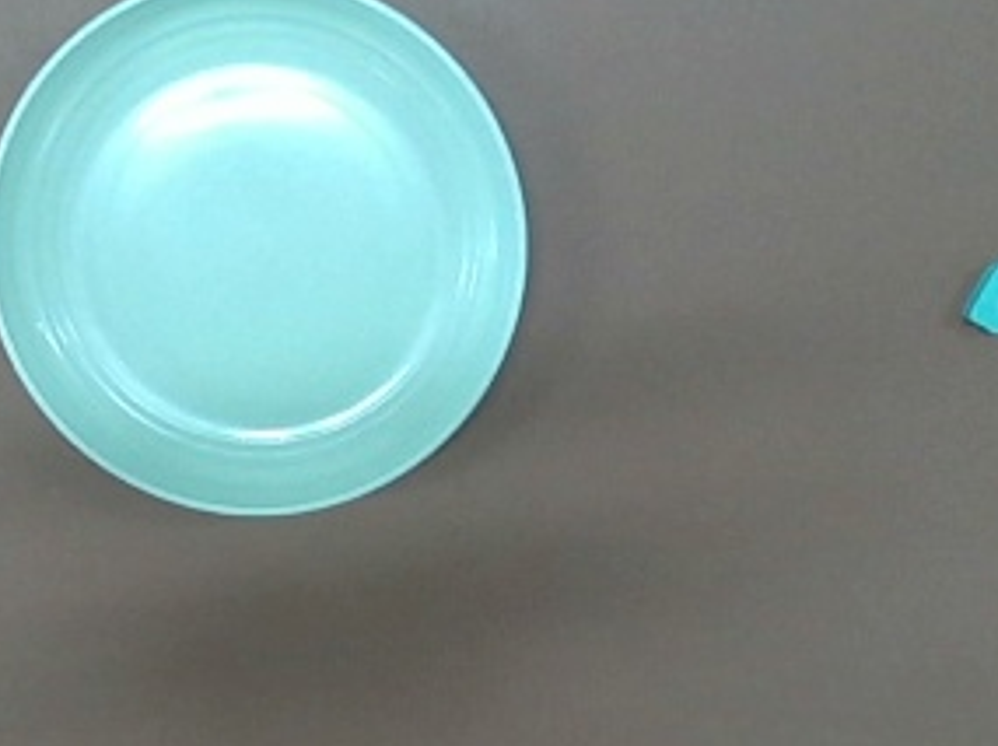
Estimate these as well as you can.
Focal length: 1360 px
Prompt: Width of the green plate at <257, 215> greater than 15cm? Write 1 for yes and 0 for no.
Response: 1

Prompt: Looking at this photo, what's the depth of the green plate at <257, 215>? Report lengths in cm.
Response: 50.4cm

